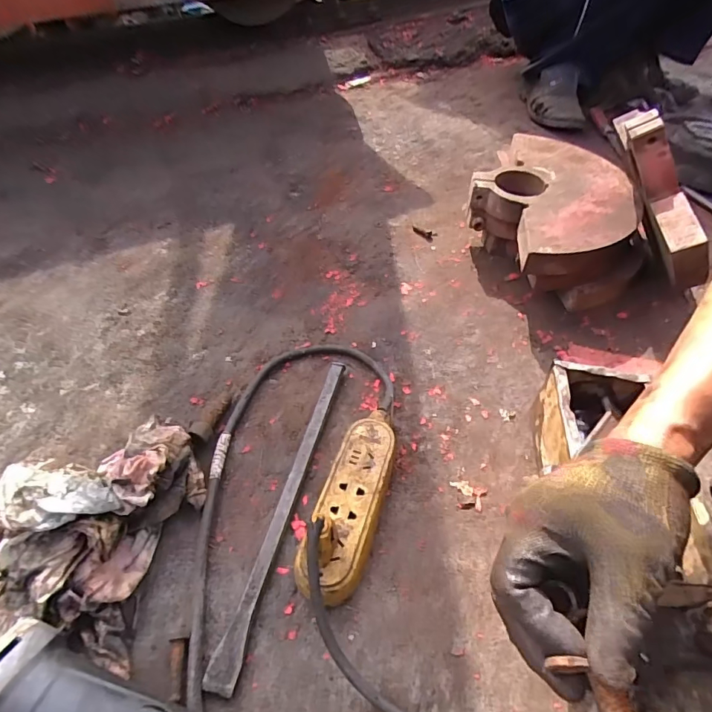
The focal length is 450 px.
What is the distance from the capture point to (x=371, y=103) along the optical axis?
3.467 feet

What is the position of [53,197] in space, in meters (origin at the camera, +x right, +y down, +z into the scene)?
(-0.517, -0.272, 0.767)

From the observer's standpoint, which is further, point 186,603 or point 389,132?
point 389,132

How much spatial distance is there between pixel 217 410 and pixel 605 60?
109.8 centimetres

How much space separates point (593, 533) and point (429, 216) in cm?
63.9

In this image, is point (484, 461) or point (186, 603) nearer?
point (186, 603)

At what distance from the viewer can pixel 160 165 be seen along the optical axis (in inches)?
32.73

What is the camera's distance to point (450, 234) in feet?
2.46

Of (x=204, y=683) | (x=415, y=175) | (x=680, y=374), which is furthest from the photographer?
(x=415, y=175)

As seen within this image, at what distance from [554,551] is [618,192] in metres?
0.58

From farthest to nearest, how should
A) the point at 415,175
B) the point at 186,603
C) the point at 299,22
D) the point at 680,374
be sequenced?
the point at 299,22
the point at 415,175
the point at 186,603
the point at 680,374

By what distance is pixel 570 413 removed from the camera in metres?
0.42

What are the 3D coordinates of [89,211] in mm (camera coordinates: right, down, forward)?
(-449, -244, 755)

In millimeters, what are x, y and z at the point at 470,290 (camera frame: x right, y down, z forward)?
(168, -96, 661)

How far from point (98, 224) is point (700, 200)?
103.9cm

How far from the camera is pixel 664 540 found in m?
0.23

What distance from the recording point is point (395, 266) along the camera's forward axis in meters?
0.69

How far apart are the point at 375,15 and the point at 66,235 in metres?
0.96

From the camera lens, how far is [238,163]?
835 mm

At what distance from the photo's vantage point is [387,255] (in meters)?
0.71

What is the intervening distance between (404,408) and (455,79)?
3.316 feet

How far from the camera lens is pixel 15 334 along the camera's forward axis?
575mm

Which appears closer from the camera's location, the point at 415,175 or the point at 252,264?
the point at 252,264
